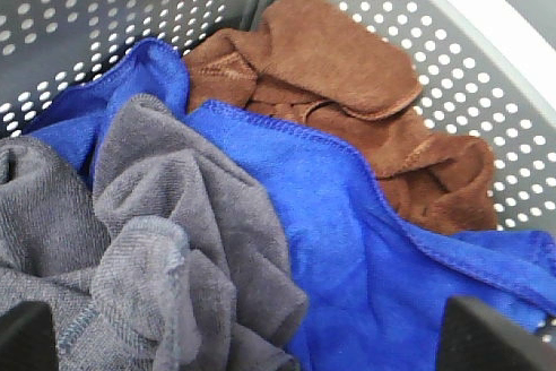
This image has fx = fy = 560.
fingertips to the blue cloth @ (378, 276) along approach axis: 16.2 centimetres.
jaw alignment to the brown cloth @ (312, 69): Right by 4.0 centimetres / up by 2.7 centimetres.
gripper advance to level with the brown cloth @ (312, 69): 21.0 centimetres.
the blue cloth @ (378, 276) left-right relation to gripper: Right.
